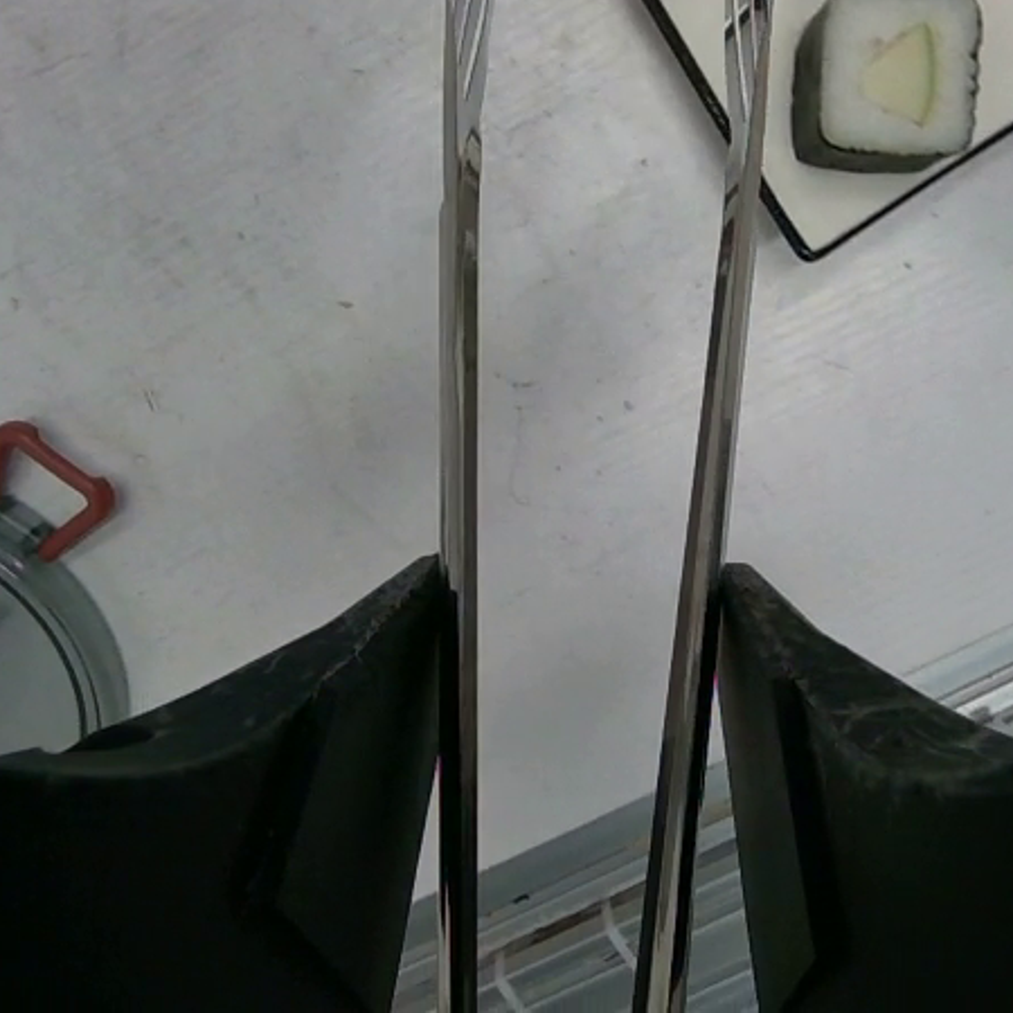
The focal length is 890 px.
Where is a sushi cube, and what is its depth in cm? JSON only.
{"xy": [885, 68], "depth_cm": 21.8}
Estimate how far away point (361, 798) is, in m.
0.097
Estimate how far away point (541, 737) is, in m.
0.316
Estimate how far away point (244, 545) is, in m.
0.285
